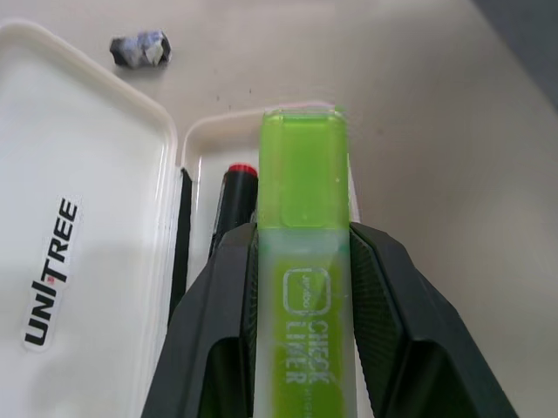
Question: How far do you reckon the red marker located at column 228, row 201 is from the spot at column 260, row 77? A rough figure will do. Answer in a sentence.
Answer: Taking depth into account, the red marker located at column 228, row 201 and the spot at column 260, row 77 are 4 in apart.

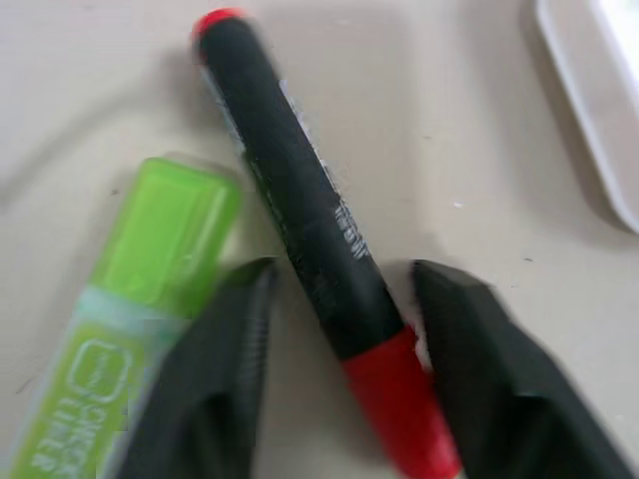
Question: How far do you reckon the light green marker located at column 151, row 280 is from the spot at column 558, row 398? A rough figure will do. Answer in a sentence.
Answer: Taking depth into account, the light green marker located at column 151, row 280 and the spot at column 558, row 398 are 3 in apart.

